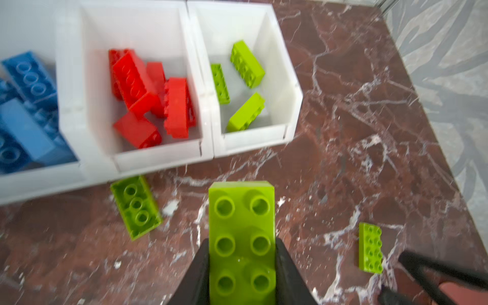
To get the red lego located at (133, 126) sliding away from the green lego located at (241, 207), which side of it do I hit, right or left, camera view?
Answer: right
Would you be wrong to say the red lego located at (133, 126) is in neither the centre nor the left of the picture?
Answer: yes
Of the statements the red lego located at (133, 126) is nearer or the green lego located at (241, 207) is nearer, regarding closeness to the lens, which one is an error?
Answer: the red lego is nearer
